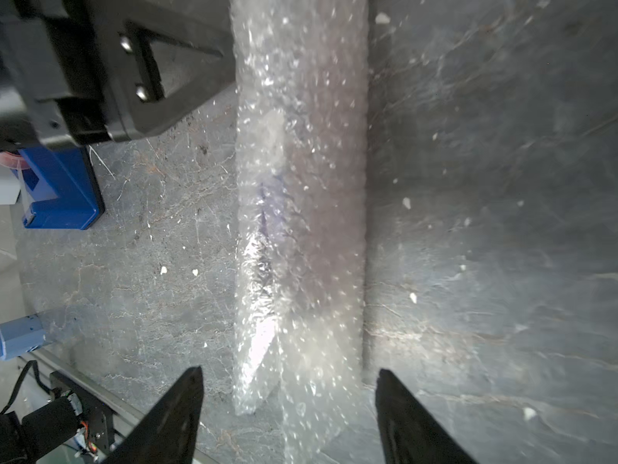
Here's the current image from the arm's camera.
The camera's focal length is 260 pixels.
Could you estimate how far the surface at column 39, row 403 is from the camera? Roughly 0.474 meters.
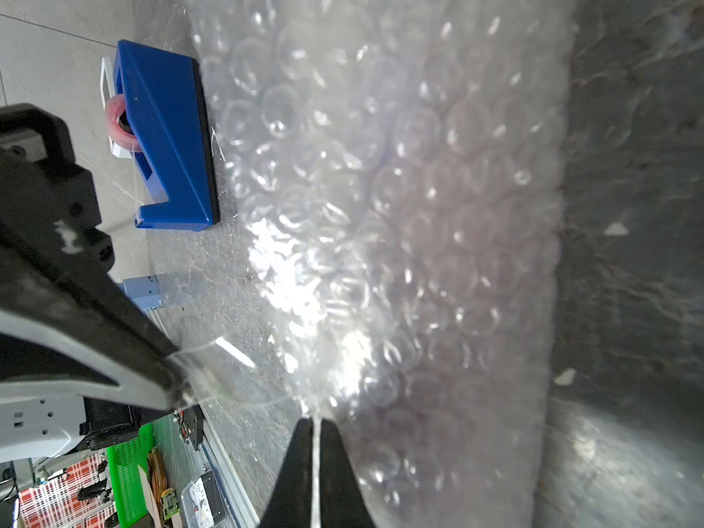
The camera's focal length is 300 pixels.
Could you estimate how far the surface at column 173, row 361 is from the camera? Roughly 0.085 meters.
